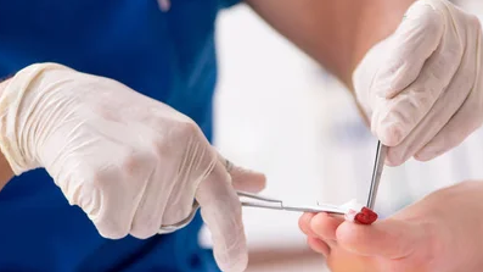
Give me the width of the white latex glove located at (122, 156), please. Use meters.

0.081 m

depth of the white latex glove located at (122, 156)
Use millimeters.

738 mm

